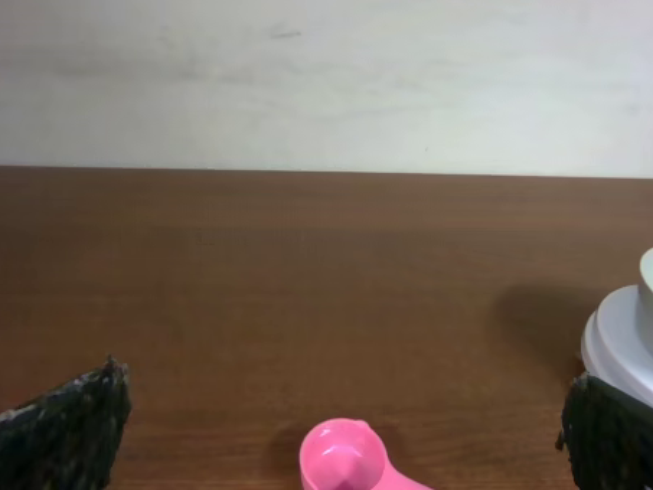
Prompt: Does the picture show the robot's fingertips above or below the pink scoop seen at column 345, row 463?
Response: Above.

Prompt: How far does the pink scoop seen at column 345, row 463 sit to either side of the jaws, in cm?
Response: Left by 0.4 centimetres.

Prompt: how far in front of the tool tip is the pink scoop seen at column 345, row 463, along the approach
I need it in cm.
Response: 10.7 centimetres.

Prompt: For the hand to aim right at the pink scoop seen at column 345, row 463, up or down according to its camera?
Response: Down.

